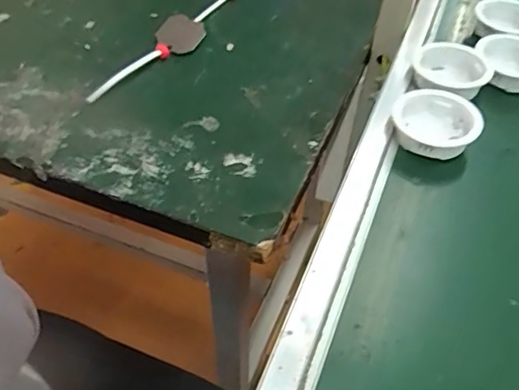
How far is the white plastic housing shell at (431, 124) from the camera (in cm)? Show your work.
Edge pixels: (391, 120), (484, 120)
Real size ~ 7.9 cm
Apparent size = 484 - 391 = 93 px
Focal length ~ 500 px
Distance from the camera = focal length * real size / apparent size = 500 * 7.9 / 93 = 42.5 cm
